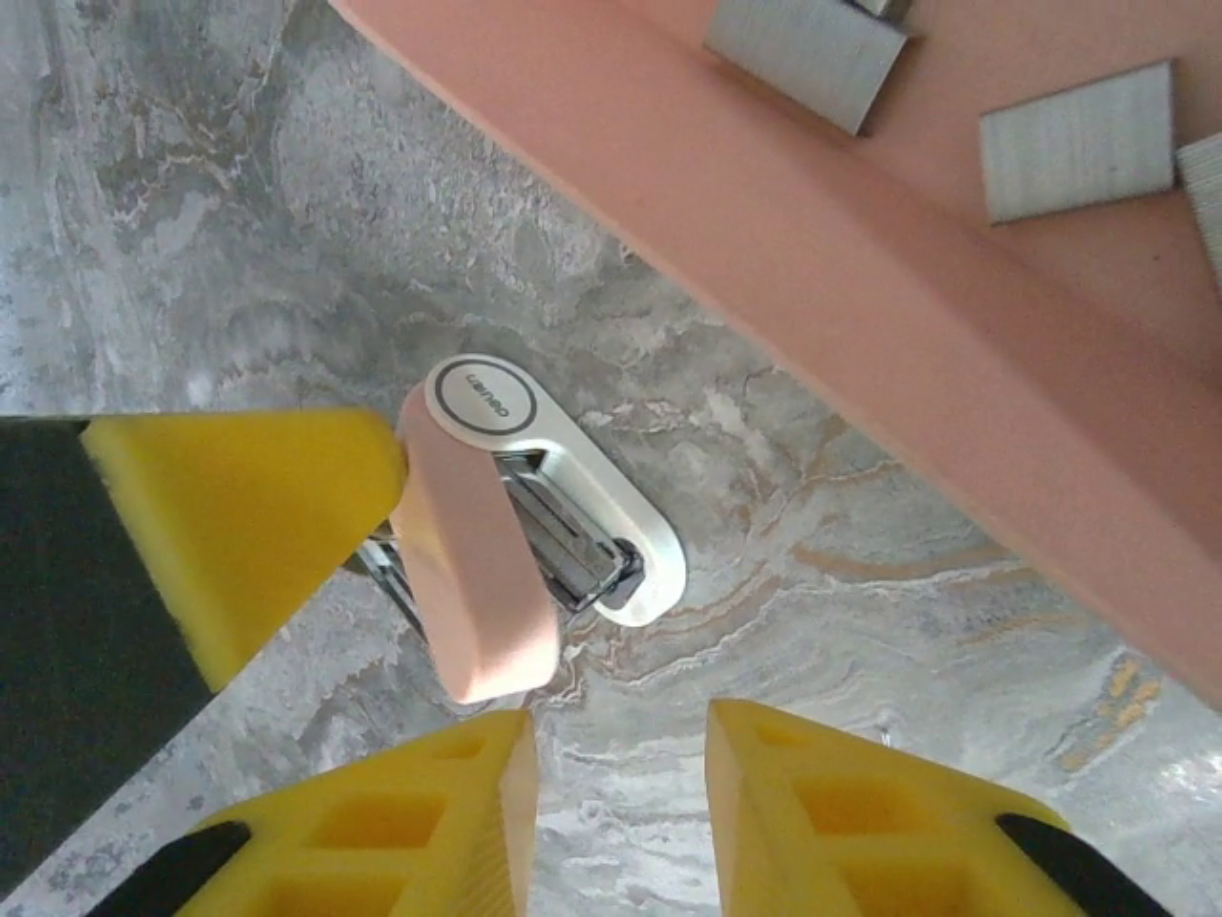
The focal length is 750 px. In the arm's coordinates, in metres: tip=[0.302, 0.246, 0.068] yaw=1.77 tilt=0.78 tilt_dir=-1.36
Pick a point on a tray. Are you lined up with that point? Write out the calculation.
Tray: at (860, 249)
Going straight down, the gripper lands at: (832, 572)
Error right in the image ≈ 0.009 m
Error up in the image ≈ 0.057 m
Image right, in the arm's axes = (cos(yaw), sin(yaw)) = (cos(1.77), sin(1.77)) = (-0.198, 0.980)
Image up, in the arm's axes = (-sin(yaw), cos(yaw)) = (-0.980, -0.198)
Move = error right · image right + error up · image up = 0.009 · (-0.198, 0.980) + 0.057 · (-0.980, -0.198) = (-0.058, -0.002) m
Goal = tip + move = (0.302, 0.246) + (-0.058, -0.002) = (0.244, 0.244) m
Length of the move = √((-0.058)² + (-0.002)²) = 0.058 m
Lined up (within 0.02 m)? 0.058 ≥ 0.02, so no
